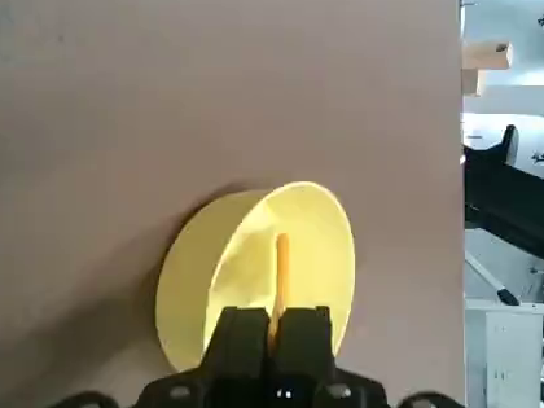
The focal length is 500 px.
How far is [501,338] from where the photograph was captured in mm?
2354

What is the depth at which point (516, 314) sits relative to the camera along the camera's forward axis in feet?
7.370

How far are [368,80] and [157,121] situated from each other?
0.196m

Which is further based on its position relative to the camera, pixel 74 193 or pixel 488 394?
pixel 488 394

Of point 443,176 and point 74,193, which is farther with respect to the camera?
point 443,176

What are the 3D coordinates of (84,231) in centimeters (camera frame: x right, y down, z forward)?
(-7.4, 1.1, 20.5)

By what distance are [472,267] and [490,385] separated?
1.976 feet

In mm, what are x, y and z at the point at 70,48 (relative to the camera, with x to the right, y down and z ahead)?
(-76, -59, 191)

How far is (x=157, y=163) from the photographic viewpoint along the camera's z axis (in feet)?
0.750

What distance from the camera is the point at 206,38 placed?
242mm

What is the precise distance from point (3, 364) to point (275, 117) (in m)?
0.177

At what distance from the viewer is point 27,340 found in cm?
19.4

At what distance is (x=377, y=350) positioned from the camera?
1.429 ft

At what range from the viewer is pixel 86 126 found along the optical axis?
7.86 inches

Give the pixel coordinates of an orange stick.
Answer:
(279, 272)

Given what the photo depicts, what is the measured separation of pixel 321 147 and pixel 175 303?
0.509 ft

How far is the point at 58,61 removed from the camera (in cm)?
18.8

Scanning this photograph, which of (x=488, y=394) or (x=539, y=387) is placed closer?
(x=539, y=387)
